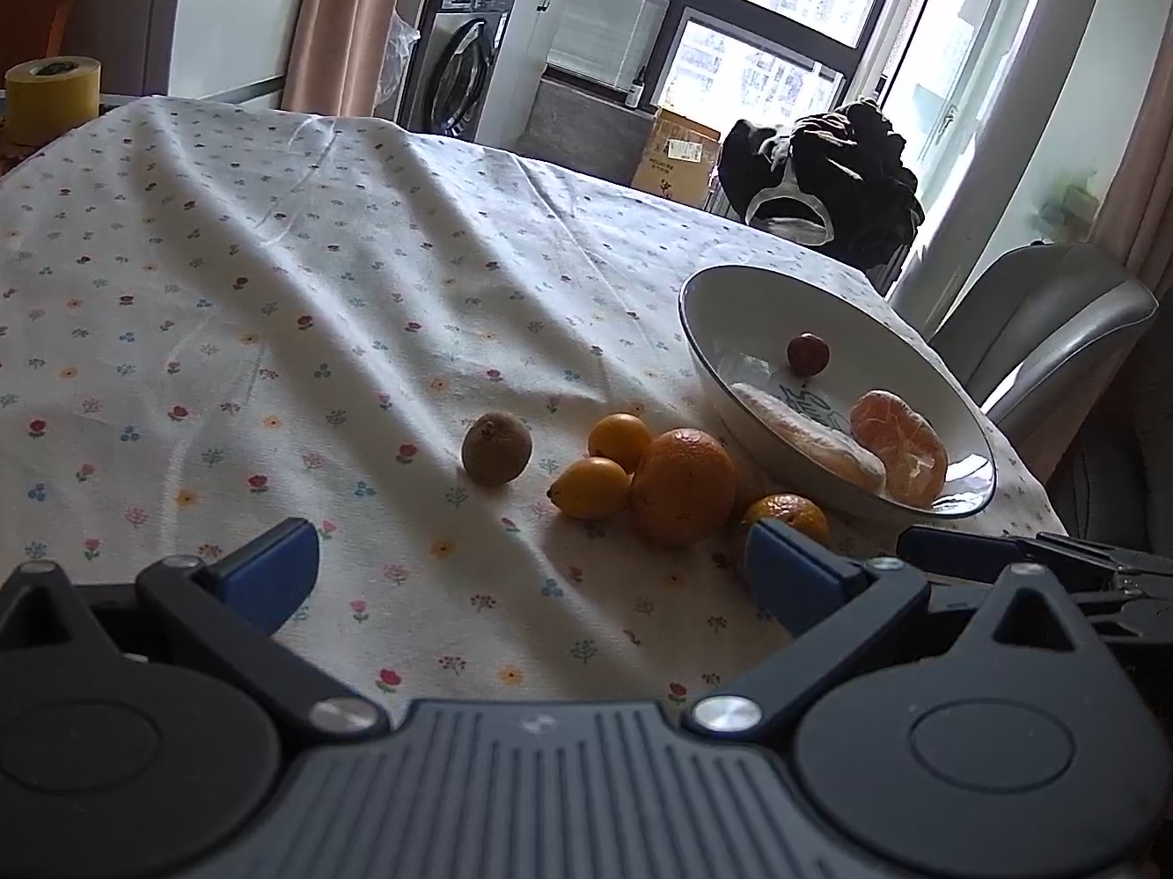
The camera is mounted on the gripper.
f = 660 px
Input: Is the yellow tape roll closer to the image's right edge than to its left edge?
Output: No.
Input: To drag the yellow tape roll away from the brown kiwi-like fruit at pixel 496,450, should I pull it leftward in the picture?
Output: Yes.
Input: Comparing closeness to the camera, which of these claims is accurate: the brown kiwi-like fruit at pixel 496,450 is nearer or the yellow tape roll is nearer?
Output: The brown kiwi-like fruit is nearer.
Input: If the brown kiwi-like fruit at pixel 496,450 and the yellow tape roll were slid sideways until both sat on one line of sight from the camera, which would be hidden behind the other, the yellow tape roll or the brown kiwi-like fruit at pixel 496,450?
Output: The yellow tape roll.
